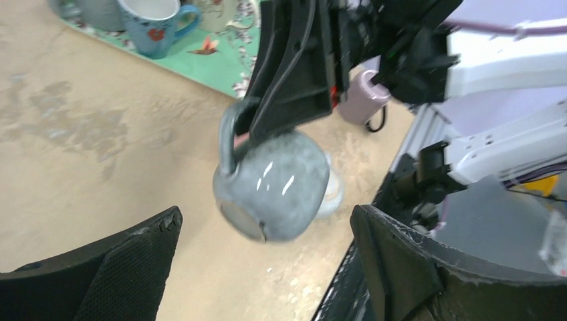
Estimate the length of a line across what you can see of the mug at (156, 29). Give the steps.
Physical size ~ 10.9 cm
Opposite edges: (126, 29), (194, 29)
Size in pixels = 194 - 126 = 68 px
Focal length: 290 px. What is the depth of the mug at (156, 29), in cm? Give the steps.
Distance from the camera = focal length * physical size / size in pixels = 290 * 10.9 / 68 = 46.5 cm
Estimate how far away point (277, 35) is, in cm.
23.9
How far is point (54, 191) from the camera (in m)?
0.373
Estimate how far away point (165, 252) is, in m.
0.127
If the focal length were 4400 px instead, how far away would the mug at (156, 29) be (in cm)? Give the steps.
Distance from the camera = focal length * physical size / size in pixels = 4400 * 10.9 / 68 = 705.3 cm
